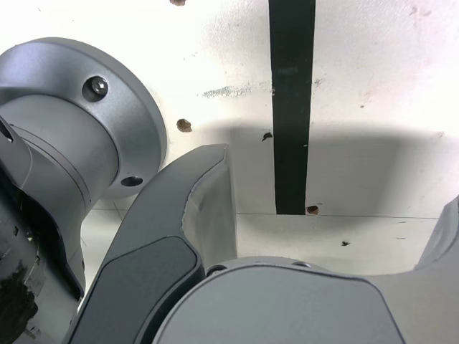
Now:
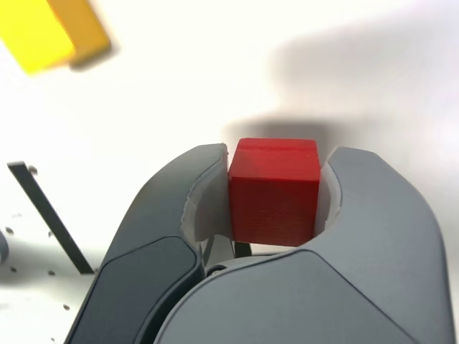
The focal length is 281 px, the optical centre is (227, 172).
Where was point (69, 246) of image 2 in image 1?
[290, 164]
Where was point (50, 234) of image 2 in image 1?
[266, 138]
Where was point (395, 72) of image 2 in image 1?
out of view
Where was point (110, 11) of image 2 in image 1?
out of view
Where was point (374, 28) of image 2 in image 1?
out of view
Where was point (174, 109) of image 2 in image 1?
out of view
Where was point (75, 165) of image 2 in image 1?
out of view
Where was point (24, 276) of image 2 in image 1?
hidden
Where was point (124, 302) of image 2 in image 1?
on the gripper
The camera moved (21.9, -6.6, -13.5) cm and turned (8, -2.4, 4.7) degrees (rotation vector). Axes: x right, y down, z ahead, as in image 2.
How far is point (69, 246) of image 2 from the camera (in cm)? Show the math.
Match in image 1: (290, 164)
Lens distortion: small
Corrected for the turn = (290, 164) rotated by (-8, 2.4, -4.7) degrees = (304, 198)
Disparity in x = 304 − 69 = 235 px
Pixels from centre = 304 − 227 = 77 px
Depth = (focal length × move right − pixels from centre × move ahead) ÷ disparity = (281 × 21.9 − 77 × (-13.5)) ÷ 235 = (6153.9 − (-1039.5)) ÷ 235 = 7193.4 ÷ 235 = 30.6 cm
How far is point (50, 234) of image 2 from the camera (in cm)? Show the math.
Match in image 1: (266, 138)
Lens distortion: small
Corrected for the turn = (266, 138) rotated by (-8, 2.4, -4.7) degrees = (276, 174)
Disparity in x = 276 − 50 = 226 px
Pixels from centre = 276 − 227 = 49 px
Depth = (focal length × move right − pixels from centre × move ahead) ÷ disparity = (281 × 21.9 − 49 × (-13.5)) ÷ 226 = (6153.9 − (-661.5)) ÷ 226 = 6815.4 ÷ 226 = 30.2 cm
